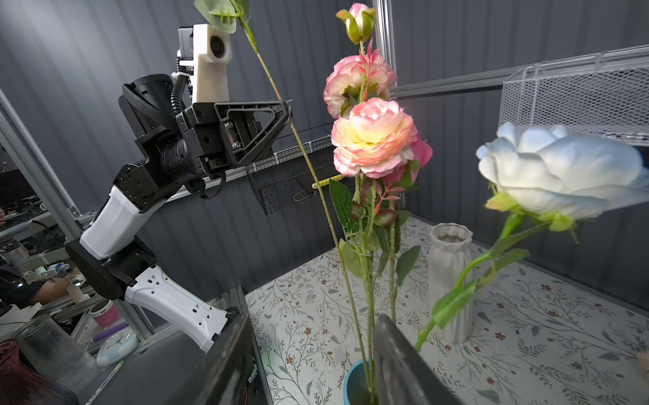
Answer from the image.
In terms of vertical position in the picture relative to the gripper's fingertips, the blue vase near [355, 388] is further down.
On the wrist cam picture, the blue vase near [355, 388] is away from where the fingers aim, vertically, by 23.6cm down.
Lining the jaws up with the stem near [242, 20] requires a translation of 7.4cm to the left and 13.9cm up.
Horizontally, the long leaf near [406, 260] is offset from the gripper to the right.
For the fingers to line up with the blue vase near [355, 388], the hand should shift 5.4cm to the right.
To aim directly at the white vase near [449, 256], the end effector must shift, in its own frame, down.
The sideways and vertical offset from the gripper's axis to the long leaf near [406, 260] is 9.9cm to the right and 7.3cm down.
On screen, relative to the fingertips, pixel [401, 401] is lower.
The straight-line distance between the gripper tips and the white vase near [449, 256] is 41.3cm.
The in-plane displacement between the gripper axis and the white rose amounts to 14.9cm to the right and 4.0cm up.
